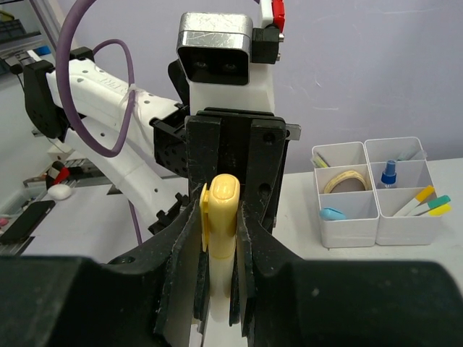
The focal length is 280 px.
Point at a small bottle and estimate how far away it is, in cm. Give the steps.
Location: (388, 182)
Edge pixels: (386, 163), (386, 188)
Size in pixels = 188 - 163 = 25 px
Actual size: about 4.5 cm
Depth = focal length * actual size / size in pixels = 280 * 4.5 / 25 = 50.4 cm
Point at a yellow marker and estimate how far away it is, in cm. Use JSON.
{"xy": [444, 209], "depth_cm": 44.1}
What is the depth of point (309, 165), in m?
0.763
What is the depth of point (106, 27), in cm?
61.7
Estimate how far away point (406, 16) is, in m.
0.545
